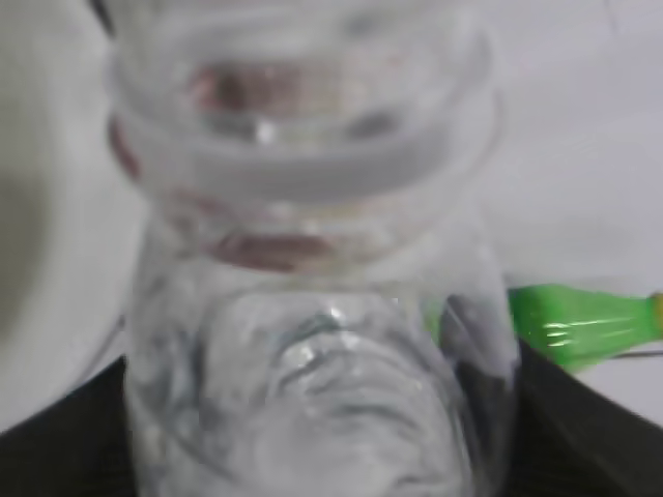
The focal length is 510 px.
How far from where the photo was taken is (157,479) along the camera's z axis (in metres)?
0.085

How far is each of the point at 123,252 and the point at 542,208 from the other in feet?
0.992

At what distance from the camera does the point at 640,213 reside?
372 millimetres

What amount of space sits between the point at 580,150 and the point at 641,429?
0.368m

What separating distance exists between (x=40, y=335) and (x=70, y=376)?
0.022 meters

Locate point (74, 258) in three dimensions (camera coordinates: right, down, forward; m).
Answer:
(-0.120, 0.013, 0.237)

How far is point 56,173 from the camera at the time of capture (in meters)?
0.243

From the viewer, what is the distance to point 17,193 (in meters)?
0.229

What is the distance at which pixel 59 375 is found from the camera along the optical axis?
220mm

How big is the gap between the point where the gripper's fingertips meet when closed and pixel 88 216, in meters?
0.175

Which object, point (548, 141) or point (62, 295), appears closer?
point (62, 295)

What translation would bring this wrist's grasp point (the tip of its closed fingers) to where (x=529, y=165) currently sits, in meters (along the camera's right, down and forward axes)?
(0.154, -0.076, 0.278)

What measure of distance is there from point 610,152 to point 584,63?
0.238ft

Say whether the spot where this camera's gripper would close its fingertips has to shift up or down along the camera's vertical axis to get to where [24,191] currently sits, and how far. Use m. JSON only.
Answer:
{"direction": "up", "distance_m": 0.043}

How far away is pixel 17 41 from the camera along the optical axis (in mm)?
246

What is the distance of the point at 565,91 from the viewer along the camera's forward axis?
1.309 feet

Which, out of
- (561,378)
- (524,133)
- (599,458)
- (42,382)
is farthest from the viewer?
(524,133)

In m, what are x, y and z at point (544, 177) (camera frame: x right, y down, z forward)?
(0.164, -0.041, 0.399)

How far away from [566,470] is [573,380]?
0.023 metres

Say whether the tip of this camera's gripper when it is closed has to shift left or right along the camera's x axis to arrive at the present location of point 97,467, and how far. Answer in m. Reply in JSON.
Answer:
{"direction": "left", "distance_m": 0.028}

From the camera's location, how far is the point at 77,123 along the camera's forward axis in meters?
0.256

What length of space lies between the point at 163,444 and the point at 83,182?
0.196 meters

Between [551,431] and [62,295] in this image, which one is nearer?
[551,431]

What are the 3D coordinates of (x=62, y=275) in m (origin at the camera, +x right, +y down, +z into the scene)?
(-0.123, 0.021, 0.232)

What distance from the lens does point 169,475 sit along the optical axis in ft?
0.301

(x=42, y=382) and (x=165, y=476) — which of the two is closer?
(x=165, y=476)

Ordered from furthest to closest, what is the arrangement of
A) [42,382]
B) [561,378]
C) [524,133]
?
[524,133], [42,382], [561,378]
